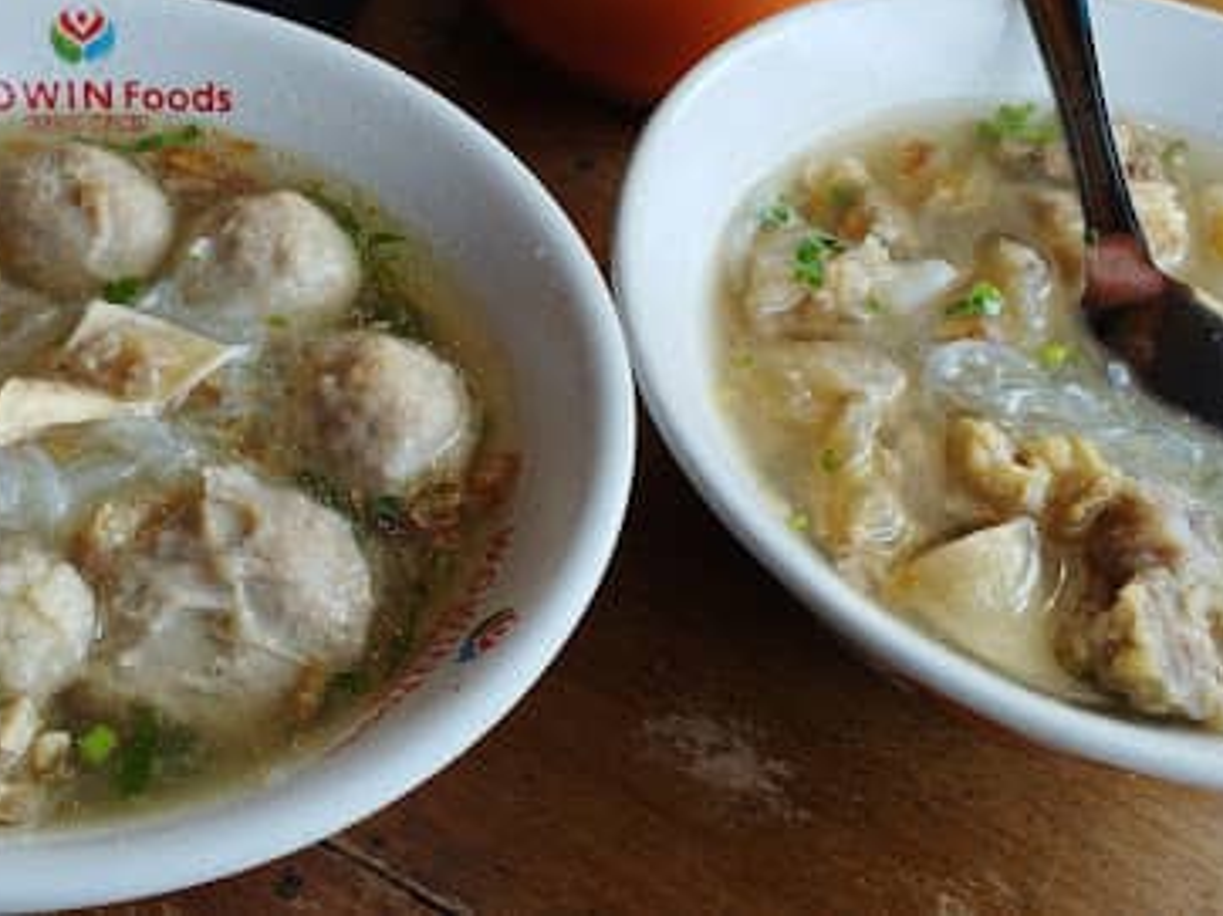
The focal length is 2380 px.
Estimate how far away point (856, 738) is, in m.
0.39
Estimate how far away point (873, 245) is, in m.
0.45
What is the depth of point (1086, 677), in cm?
38.1
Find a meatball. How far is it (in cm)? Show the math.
Position in the image: (231, 603)
Opposite edges: (82, 687), (356, 539)
Size in the image = √((356 - 82)² + (687 - 539)²) = 311 px
Actual size ≈ 4.8 cm
Distance from the camera = focal length × actual size / size in the image = 2380 × 4.8 / 311 = 36.7 cm
